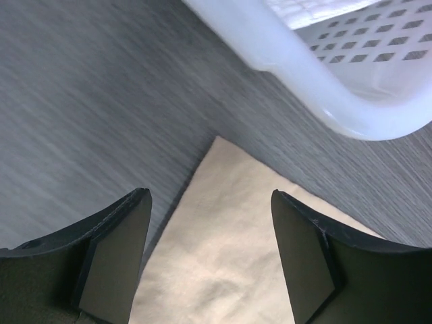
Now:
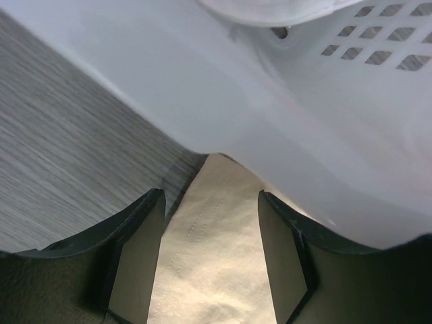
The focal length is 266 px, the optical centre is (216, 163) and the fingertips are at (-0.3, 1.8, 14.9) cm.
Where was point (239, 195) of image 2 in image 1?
[241, 173]
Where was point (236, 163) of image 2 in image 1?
[238, 146]
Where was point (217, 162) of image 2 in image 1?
[222, 144]
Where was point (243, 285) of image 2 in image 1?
[242, 259]
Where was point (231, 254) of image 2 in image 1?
[232, 229]
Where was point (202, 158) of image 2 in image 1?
[209, 144]
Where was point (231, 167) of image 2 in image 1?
[233, 148]
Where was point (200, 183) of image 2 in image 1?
[207, 163]
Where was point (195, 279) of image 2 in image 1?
[200, 255]
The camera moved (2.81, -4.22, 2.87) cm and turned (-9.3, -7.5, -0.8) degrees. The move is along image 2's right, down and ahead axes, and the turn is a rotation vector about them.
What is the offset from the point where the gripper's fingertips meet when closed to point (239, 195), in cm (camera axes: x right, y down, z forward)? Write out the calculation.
Match in image 1: (241, 173)
Lens distortion: small
With the camera's turn undone = (241, 173) rotated by (9.3, 7.5, 0.8) degrees = (277, 130)
Disparity in y = 130 - 195 = -65 px
Pixels from centre = 130 - 163 = -33 px
Depth = (focal length * move down - pixels from centre * move ahead) / disparity = (266 * (-4.22) - (-33) * 2.87) / (-65) = (-1122.52 - (-94.71)) / (-65) = -1027.81 / (-65) = 15.8 cm
Right of the camera = (x - centre x) * depth / focal length = (239 - 216) * 15.8 / 266 = 1.4 cm
Down from the camera = (y - centre y) * depth / focal length = (195 - 163) * 15.8 / 266 = 1.9 cm
Offset = (right, down, depth) - fingertips = (1.4, 1.9, 15.8) - (-0.3, 1.8, 14.9) = (1.7, 0.1, 0.9) cm
Between the fingers? yes
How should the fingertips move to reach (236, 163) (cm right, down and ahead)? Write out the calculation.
Match in image 1: (238, 146)
Lens distortion: small
With the camera's turn undone = (238, 146) rotated by (9.3, 7.5, 0.8) degrees = (275, 102)
Disparity in y = 102 - 163 = -61 px
Pixels from centre = 102 - 163 = -61 px
Depth = (focal length * move down - pixels from centre * move ahead) / disparity = (266 * (-4.22) - (-61) * 2.87) / (-61) = (-1122.52 - (-175.07)) / (-61) = -947.45 / (-61) = 15.5 cm
Right of the camera = (x - centre x) * depth / focal length = (236 - 216) * 15.5 / 266 = 1.2 cm
Down from the camera = (y - centre y) * depth / focal length = (163 - 163) * 15.5 / 266 = 0.0 cm
Offset = (right, down, depth) - fingertips = (1.2, 0.0, 15.5) - (-0.3, 1.8, 14.9) = (1.5, -1.8, 0.6) cm
Between the fingers? no
